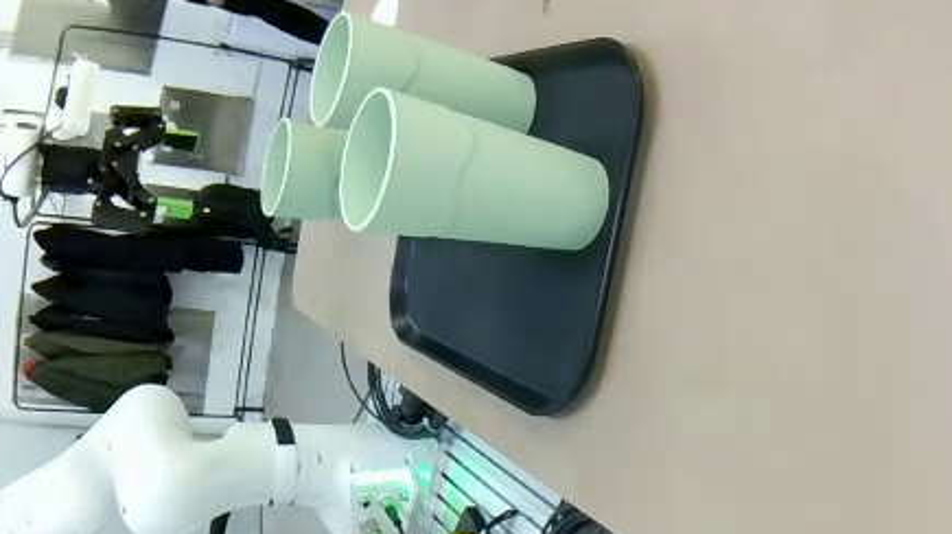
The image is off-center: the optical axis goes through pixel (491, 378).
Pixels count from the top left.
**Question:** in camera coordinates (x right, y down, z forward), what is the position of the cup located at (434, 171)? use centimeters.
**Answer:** (-3.3, -12.1, 43.5)

